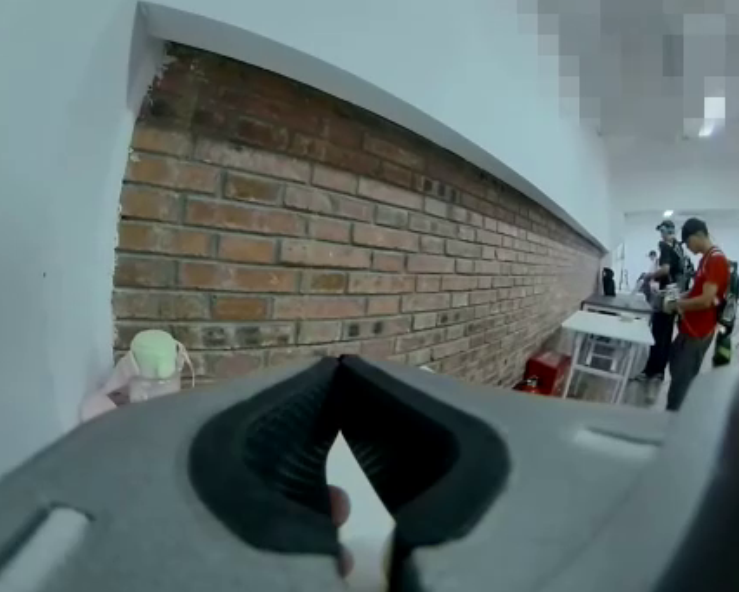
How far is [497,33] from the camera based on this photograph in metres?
0.597

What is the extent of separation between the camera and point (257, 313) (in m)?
0.501

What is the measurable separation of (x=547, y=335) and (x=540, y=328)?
0.255 m

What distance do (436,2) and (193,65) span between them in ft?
2.045

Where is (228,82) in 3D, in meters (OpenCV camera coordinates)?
(-0.265, -0.391, 0.341)

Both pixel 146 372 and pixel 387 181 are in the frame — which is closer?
pixel 146 372

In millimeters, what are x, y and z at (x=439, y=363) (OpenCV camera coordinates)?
(247, 243, 941)

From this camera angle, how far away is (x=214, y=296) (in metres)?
0.441

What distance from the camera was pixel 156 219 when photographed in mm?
346

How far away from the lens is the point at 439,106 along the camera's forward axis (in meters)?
0.485

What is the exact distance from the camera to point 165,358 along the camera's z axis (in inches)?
12.49

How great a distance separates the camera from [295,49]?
274 mm

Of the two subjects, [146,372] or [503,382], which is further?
[503,382]

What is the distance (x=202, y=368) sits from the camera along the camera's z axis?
456 millimetres

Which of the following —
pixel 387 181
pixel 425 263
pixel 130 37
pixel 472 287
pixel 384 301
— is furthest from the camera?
pixel 472 287

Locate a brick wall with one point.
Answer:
[361,242]

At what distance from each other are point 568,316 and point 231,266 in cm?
293.6

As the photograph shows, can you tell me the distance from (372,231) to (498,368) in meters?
1.096
